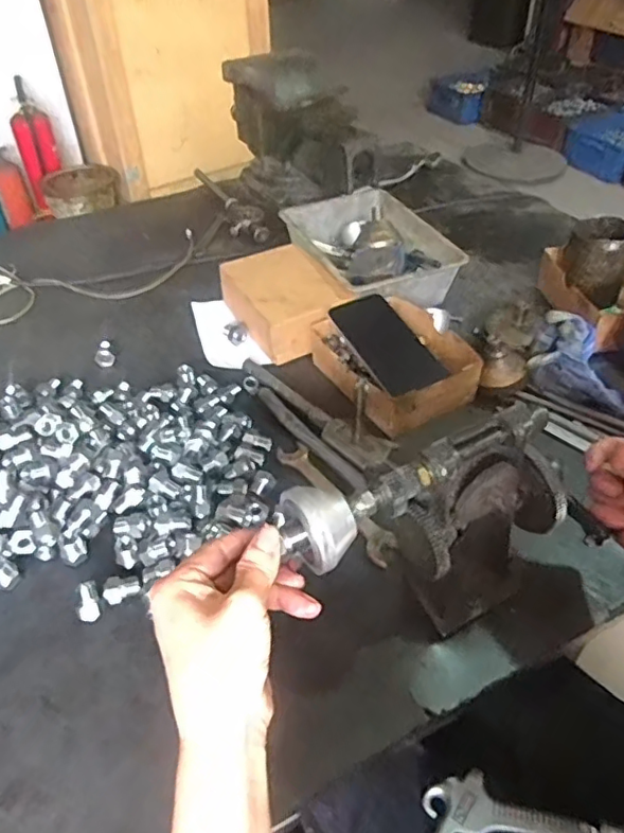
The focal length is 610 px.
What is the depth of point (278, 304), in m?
0.771
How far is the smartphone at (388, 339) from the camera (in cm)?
72.8
